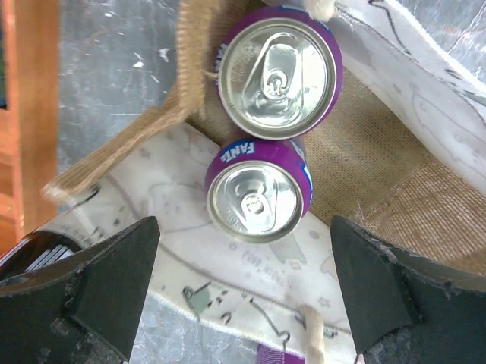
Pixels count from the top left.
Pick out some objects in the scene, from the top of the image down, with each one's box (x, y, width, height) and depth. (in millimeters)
orange wooden crate: [0, 0, 59, 256]; 217 mm
purple soda can: [215, 5, 128, 135]; 135 mm
purple soda can: [205, 136, 108, 107]; 162 mm
purple object: [205, 136, 108, 79]; 160 mm
black bottle: [0, 212, 102, 69]; 210 mm

